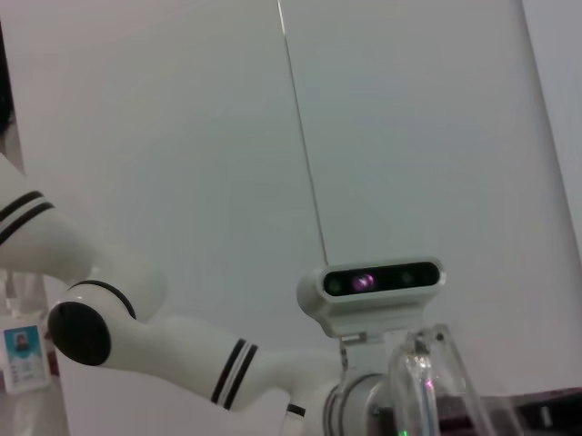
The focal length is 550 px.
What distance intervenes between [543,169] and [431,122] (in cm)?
17.8

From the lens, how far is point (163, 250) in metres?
0.746

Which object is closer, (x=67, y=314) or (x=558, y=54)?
(x=67, y=314)

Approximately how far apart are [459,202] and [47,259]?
0.542 m

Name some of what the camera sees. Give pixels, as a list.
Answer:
- glasses [424, 381]

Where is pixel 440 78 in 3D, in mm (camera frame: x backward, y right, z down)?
(-783, 203, -200)

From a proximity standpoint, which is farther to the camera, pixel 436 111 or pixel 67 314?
pixel 436 111

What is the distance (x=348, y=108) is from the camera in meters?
0.771

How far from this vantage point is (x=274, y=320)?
765 millimetres

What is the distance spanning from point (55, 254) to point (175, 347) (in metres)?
0.136

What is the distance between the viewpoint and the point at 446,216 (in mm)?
782

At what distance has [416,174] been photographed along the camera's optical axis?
778 millimetres

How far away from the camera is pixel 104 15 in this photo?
2.516 ft

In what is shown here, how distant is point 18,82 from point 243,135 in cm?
30.9

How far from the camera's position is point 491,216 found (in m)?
0.789

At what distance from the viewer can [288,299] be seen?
766 millimetres

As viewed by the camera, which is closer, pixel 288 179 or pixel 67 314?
pixel 67 314

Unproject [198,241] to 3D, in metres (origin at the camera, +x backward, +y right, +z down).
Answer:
(-0.751, -0.134, 0.029)
